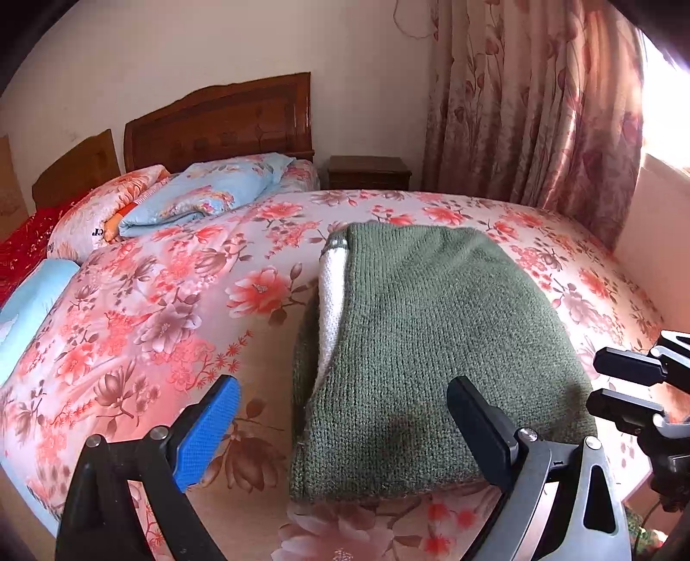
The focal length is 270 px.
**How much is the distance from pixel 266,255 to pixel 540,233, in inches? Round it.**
About 20 inches.

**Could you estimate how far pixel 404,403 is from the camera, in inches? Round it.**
About 5 inches.

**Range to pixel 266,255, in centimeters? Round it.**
About 34 centimeters.

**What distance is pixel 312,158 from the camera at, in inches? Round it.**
About 60 inches.

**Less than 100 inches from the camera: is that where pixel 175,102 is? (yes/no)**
Yes.

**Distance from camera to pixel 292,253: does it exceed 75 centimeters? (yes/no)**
No.

